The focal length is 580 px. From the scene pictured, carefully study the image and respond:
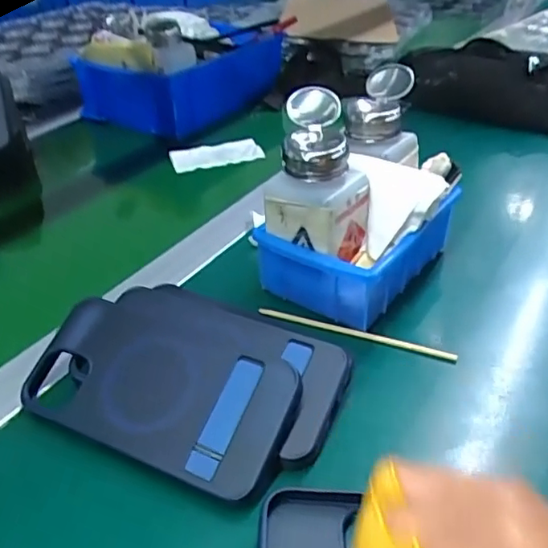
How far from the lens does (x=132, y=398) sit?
0.303 meters

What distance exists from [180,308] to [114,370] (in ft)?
0.183

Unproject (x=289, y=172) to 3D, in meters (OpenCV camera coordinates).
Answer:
(0.010, -0.062, 0.354)

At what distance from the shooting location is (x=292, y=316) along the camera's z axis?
383 millimetres

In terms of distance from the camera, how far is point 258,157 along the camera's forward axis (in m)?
0.610

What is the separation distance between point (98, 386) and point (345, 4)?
99.8 cm

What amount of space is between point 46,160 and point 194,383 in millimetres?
554

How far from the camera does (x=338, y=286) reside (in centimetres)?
35.6

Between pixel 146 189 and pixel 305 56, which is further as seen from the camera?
pixel 305 56

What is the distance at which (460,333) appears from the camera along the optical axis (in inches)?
15.40

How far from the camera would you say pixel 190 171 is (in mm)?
595

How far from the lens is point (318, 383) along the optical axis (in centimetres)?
31.2

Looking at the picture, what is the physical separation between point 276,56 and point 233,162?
24.4 cm

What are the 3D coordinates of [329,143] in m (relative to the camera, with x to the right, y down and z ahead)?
(0.033, -0.078, 0.347)

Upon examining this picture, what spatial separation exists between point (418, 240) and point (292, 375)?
13.8 centimetres

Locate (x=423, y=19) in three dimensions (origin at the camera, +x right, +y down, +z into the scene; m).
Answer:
(0.279, -0.476, 1.081)

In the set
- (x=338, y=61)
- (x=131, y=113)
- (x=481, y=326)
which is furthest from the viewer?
(x=338, y=61)

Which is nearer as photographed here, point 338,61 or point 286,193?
point 286,193

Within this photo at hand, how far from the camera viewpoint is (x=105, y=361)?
31.8 cm

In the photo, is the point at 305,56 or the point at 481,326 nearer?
the point at 481,326

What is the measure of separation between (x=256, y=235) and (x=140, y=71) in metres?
0.349

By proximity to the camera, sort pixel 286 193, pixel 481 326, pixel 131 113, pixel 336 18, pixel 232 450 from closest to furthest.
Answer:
pixel 232 450 → pixel 286 193 → pixel 481 326 → pixel 131 113 → pixel 336 18

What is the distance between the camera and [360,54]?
85.6 centimetres
